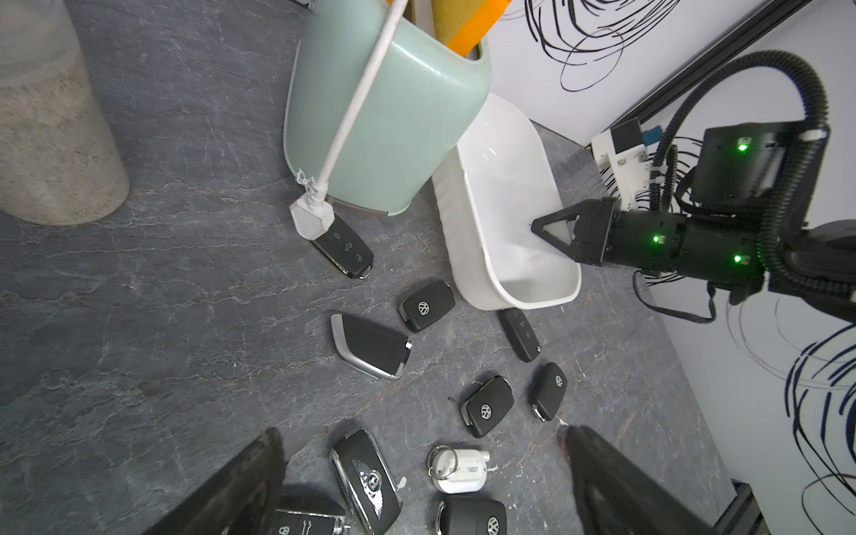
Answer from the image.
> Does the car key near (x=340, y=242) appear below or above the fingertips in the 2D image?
above
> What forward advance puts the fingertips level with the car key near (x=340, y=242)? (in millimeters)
192
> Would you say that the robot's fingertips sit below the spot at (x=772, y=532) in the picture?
no
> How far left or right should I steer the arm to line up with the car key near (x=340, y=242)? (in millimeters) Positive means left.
77
